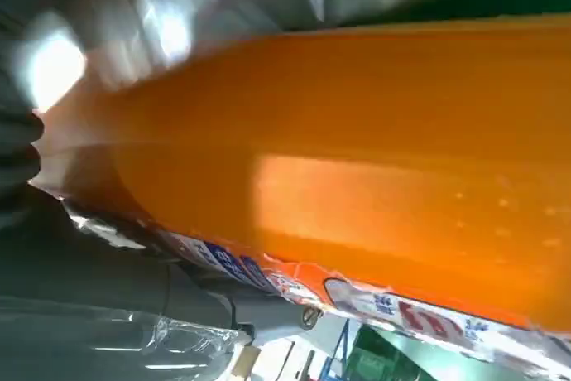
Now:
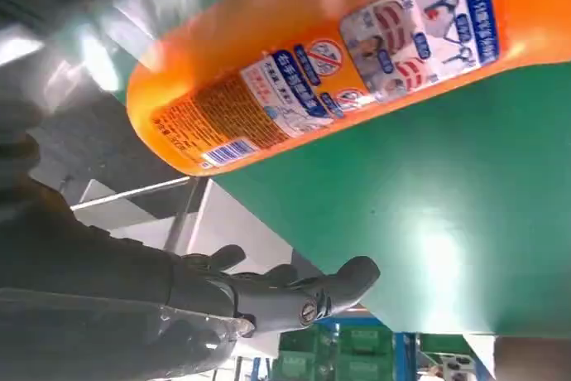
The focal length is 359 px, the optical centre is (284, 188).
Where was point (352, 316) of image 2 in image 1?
hidden
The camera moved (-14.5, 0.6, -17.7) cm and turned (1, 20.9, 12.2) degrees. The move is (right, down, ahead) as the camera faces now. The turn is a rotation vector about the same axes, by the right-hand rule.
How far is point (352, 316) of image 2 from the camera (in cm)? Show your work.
Match in image 1: hidden, so can't triangulate
Estimated depth ≈ 272.2 cm
